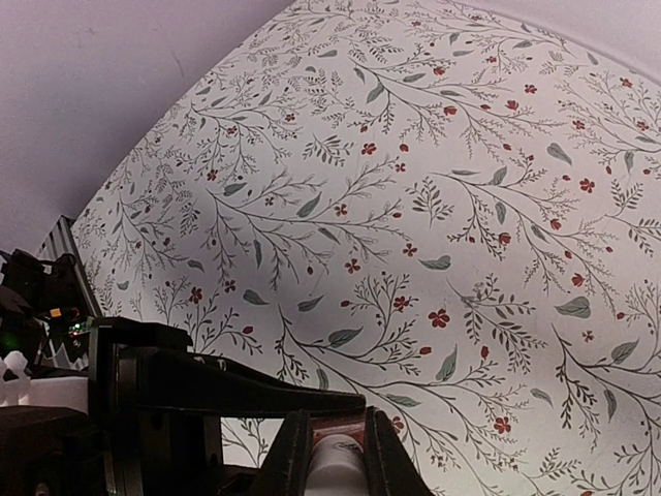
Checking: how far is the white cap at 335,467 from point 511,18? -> Somewhere around 582 millimeters.
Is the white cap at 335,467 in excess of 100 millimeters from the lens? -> no
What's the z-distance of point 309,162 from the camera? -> Somewhere near 393 millimeters.
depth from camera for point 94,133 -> 526 millimeters.
